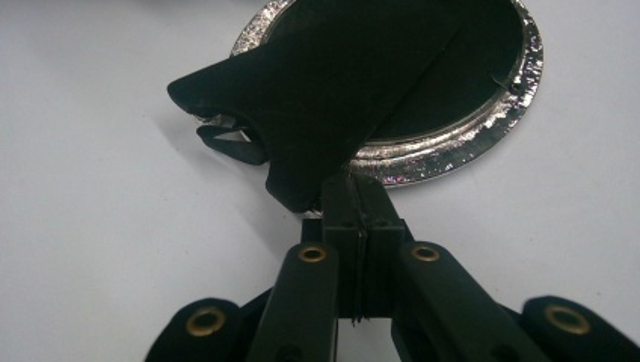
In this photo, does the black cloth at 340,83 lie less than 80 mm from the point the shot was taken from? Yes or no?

No.

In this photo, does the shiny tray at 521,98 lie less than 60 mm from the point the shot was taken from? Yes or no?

No.

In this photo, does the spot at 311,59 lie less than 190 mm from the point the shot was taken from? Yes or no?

Yes.

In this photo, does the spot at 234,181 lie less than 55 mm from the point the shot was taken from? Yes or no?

No.

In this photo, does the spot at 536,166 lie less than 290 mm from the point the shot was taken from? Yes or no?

Yes.

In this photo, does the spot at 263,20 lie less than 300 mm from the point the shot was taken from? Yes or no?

Yes.

